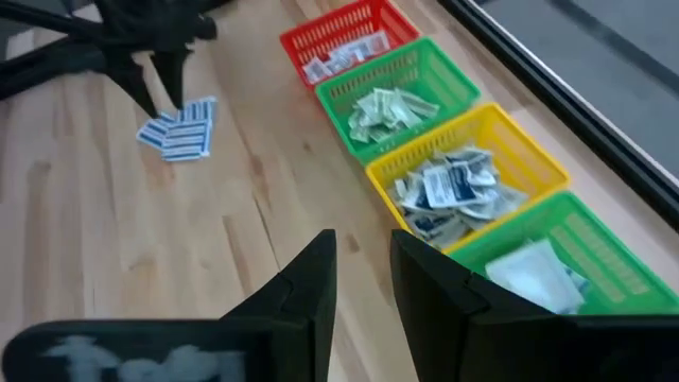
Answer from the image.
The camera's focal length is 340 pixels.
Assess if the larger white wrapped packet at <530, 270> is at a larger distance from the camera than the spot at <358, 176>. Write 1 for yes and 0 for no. 0
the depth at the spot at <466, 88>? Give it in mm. about 378 mm
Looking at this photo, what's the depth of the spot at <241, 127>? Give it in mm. about 471 mm
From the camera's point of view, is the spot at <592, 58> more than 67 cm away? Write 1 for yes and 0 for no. 1
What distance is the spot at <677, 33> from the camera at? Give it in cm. about 148.0 cm
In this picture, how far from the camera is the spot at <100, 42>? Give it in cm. about 35.9 cm
